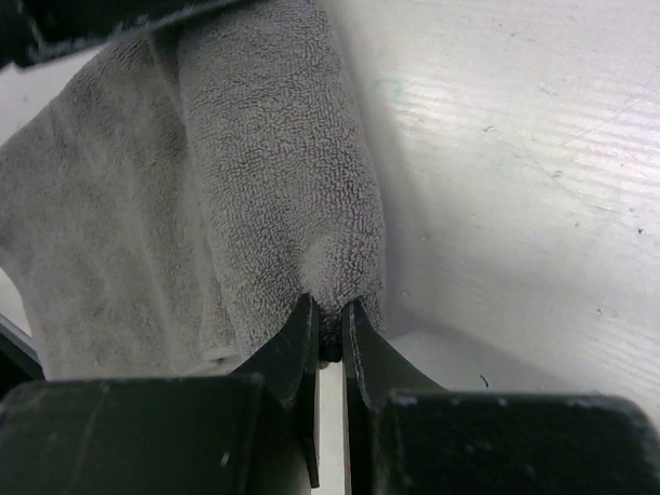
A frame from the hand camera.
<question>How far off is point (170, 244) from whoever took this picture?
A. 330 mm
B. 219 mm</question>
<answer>B</answer>
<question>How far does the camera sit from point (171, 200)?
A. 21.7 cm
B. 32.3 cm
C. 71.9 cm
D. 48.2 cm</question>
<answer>A</answer>
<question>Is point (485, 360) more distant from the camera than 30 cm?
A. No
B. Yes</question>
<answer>A</answer>
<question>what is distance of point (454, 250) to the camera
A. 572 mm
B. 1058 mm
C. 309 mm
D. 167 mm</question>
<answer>D</answer>
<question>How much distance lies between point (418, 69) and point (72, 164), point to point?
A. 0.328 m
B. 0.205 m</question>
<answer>B</answer>
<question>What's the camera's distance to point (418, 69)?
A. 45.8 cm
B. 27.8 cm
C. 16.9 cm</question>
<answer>C</answer>
